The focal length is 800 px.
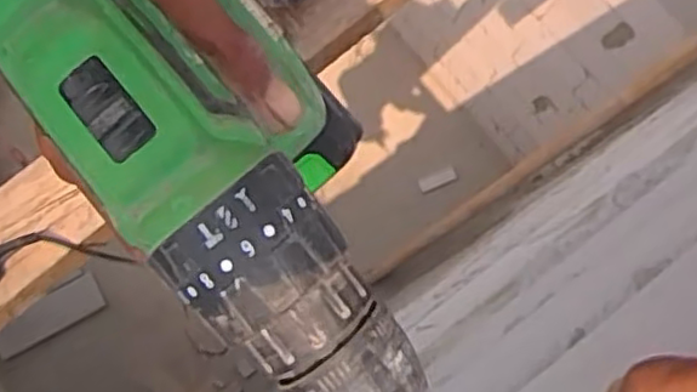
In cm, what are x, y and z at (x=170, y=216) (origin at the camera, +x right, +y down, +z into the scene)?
(-4.6, 0.5, 20.0)

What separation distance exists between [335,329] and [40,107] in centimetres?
9.8

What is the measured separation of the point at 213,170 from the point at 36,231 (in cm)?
69.0

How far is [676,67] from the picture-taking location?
8.987ft

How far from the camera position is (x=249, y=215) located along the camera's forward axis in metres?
0.20

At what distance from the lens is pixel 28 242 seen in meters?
0.79

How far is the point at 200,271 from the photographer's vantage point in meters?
0.21

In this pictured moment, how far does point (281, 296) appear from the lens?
0.21 metres

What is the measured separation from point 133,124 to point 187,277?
1.69 inches

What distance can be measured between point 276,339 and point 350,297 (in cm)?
2.3

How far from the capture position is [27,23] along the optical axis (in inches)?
7.53

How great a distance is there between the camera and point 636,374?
254mm

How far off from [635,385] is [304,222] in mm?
113

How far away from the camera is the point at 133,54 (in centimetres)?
19.9

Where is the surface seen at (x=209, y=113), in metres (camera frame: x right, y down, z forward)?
(-0.037, -0.022, 0.205)

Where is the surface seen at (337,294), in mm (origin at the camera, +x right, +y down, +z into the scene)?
(-4, 26, 216)

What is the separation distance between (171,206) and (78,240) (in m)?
0.69

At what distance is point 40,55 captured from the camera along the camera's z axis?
19.4cm
